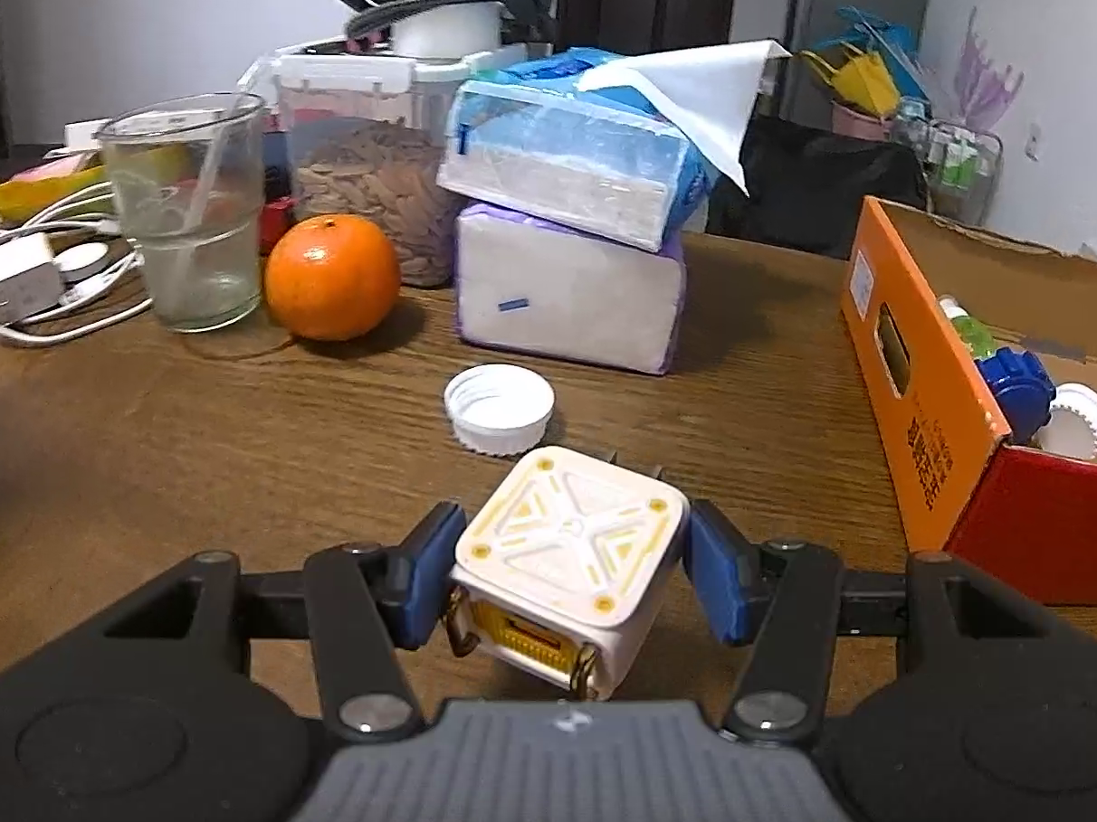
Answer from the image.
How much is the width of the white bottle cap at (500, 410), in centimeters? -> 4.2 centimeters, roughly.
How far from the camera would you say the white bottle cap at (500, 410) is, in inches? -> 10.1 inches.
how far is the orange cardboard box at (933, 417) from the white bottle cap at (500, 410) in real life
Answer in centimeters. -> About 16.2 centimeters.
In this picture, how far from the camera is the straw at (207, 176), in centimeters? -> It's about 27.5 centimeters away.
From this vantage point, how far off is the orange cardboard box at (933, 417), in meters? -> 0.221 meters or so.
